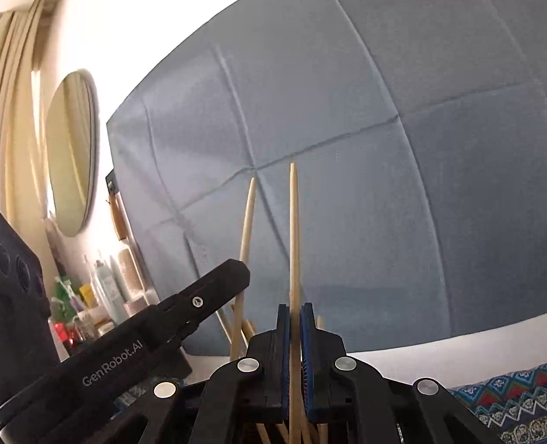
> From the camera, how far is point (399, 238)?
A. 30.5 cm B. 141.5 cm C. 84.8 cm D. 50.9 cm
A
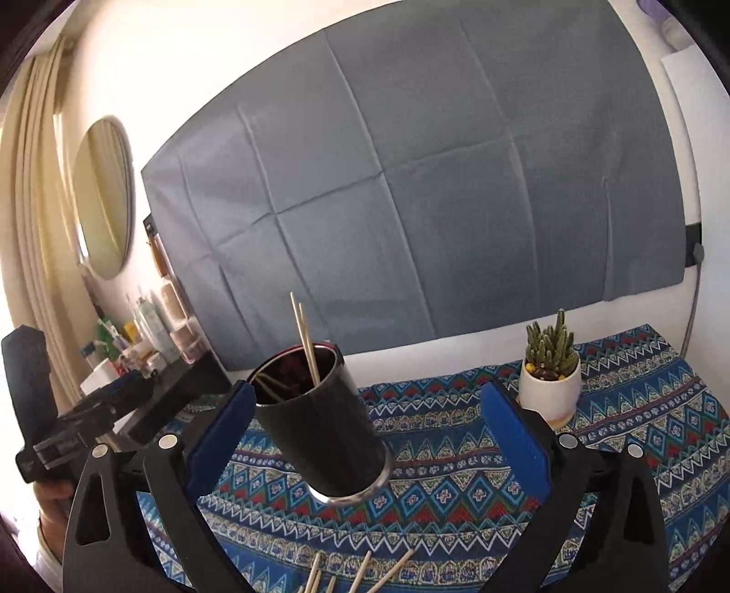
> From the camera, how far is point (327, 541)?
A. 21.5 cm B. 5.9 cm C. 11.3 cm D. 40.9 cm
A
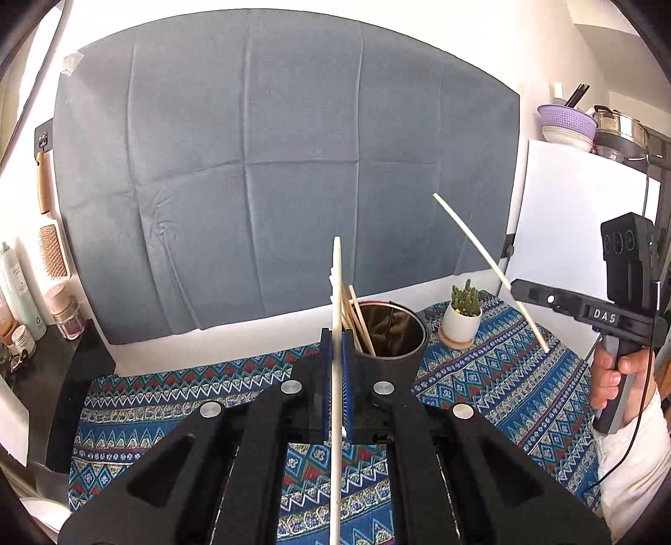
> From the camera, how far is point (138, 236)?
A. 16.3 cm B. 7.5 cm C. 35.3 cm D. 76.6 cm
C
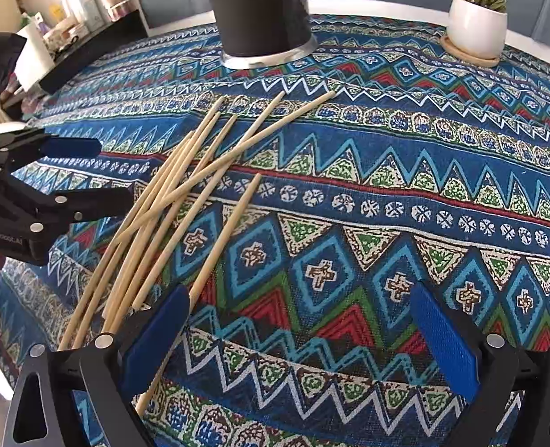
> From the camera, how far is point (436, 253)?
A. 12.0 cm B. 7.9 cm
A
